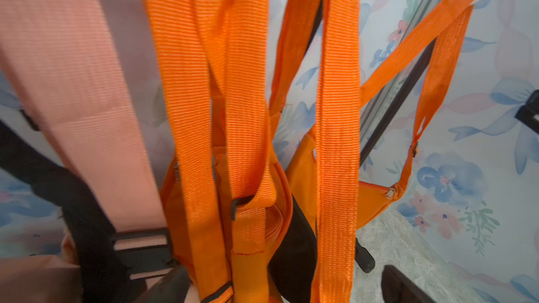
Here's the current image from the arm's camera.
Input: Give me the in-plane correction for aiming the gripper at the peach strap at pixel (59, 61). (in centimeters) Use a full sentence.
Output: To aim the arm at the peach strap at pixel (59, 61), jog it 10.2 cm left and 8.4 cm up.
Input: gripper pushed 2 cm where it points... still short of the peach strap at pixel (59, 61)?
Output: yep
